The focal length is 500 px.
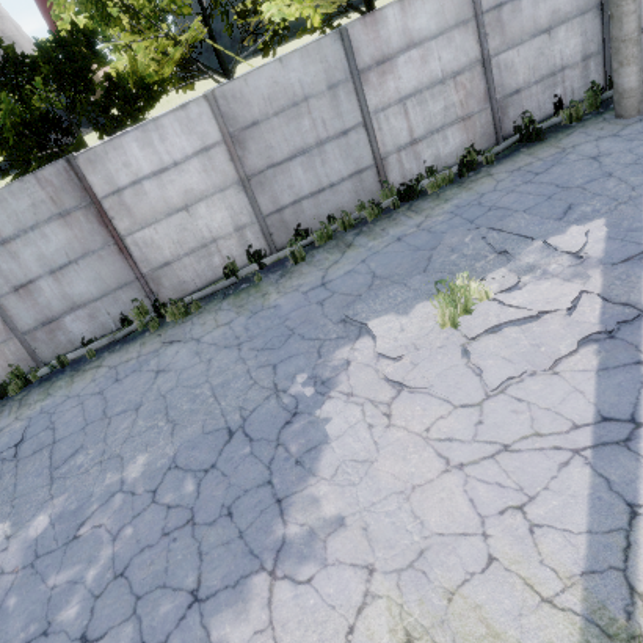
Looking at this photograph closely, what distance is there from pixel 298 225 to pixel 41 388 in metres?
6.48

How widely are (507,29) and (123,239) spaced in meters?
9.23

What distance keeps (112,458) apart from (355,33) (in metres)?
9.04

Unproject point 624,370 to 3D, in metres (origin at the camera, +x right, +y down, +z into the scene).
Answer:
(3.16, 0.50, 5.92)

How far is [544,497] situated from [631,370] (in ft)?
6.11

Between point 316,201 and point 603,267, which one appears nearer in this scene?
point 603,267

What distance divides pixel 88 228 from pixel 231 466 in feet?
20.0

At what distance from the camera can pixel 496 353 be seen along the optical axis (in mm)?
6687

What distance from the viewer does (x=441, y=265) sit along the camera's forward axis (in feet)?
28.6

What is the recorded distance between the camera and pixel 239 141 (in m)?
9.85

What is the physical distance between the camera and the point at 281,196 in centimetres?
1075

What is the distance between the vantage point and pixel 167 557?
560 centimetres

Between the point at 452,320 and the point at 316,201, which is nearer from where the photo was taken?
the point at 452,320

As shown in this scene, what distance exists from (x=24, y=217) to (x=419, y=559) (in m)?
8.97

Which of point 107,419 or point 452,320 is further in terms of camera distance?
point 107,419

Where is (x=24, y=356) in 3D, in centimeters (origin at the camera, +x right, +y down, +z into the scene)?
(-656, 77, 1027)

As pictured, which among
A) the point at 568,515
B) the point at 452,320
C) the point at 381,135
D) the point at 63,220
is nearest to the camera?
the point at 568,515

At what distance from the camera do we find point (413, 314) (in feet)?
25.6

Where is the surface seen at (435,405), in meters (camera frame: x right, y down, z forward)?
(1.29, 0.97, 6.29)

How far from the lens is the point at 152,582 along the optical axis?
17.7 ft

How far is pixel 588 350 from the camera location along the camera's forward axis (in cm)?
629

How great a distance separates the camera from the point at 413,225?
10254 millimetres

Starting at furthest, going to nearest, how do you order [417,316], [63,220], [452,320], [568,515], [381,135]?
[381,135]
[63,220]
[417,316]
[452,320]
[568,515]
